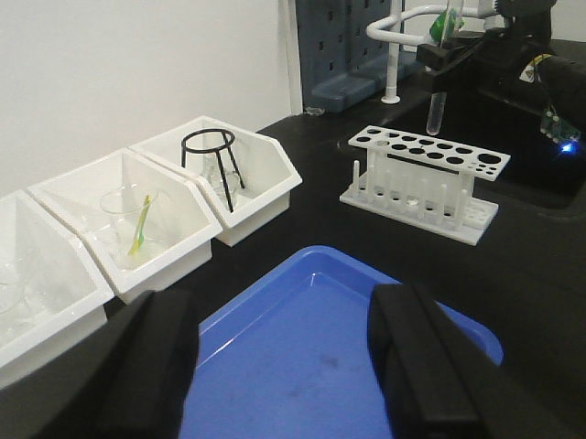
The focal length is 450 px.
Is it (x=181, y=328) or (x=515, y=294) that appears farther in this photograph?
(x=515, y=294)

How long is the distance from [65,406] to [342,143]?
2.884 ft

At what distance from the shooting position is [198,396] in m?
0.470

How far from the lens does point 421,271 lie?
598mm

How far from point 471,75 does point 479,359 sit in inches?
16.83

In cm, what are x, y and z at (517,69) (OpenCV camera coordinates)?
(22.1, -13.0, 43.2)

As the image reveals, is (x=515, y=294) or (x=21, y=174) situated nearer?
(x=515, y=294)

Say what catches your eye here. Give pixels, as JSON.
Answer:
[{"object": "small blue light", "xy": [569, 145]}]

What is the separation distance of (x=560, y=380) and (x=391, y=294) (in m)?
0.446

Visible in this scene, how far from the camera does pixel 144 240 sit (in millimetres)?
674

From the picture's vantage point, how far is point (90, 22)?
67.9 cm

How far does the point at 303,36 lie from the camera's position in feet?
3.207

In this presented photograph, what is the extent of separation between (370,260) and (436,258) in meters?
0.088

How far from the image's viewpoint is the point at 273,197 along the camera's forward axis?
66.8 centimetres

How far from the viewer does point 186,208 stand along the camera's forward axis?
622 millimetres

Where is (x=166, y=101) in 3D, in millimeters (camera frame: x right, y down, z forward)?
(-214, -190, 816)

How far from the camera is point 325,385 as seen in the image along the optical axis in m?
0.468

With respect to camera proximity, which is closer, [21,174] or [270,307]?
[270,307]
